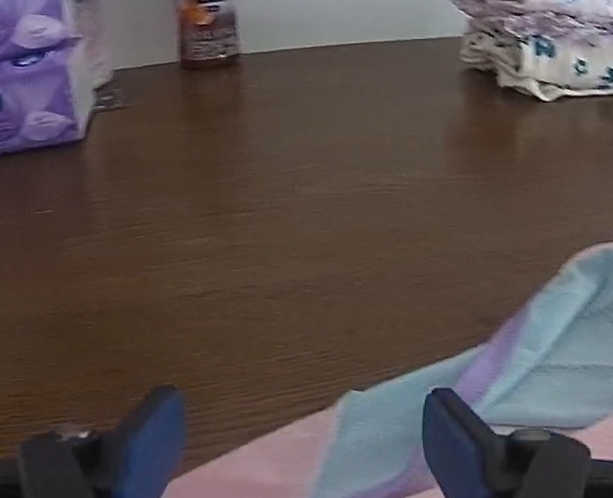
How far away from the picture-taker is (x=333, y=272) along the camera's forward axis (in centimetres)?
33.5

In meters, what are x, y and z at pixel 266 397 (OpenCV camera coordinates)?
(-0.015, 0.057, 0.262)

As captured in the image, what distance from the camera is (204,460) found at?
23.3 centimetres

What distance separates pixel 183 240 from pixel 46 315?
8.8cm

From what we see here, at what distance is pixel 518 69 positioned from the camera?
54.0cm

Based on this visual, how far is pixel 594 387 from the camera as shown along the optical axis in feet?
0.816

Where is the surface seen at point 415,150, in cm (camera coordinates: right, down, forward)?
(7.4, -6.6, 46.0)

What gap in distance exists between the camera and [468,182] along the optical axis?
1.361ft

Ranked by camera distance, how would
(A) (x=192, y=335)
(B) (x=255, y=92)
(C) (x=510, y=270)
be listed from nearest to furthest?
(A) (x=192, y=335) < (C) (x=510, y=270) < (B) (x=255, y=92)

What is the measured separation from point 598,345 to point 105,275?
23.7 centimetres

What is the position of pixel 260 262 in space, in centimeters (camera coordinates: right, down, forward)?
(-2.3, 0.7, 34.5)

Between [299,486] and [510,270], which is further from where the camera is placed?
[510,270]

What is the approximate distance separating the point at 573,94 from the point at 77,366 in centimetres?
45.8

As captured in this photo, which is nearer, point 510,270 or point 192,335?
point 192,335

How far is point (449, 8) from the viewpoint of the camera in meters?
0.741

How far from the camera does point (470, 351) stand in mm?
271

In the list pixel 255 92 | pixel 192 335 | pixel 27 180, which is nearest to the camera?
pixel 192 335

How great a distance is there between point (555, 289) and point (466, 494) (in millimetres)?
205

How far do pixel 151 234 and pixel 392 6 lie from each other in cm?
47.3

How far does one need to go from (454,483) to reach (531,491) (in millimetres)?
27

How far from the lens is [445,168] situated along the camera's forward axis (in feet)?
1.425

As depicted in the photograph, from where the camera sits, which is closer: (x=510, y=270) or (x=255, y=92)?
(x=510, y=270)

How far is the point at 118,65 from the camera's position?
69.8 cm
